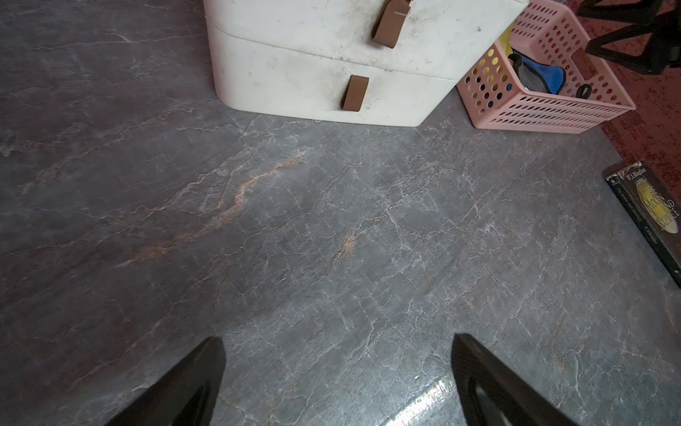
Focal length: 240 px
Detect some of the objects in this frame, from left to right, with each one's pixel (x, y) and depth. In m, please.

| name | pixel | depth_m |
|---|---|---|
| white storage box | [294, 58] | 0.209 |
| pink plastic basket | [493, 97] | 0.346 |
| blue and black object | [536, 76] | 0.454 |

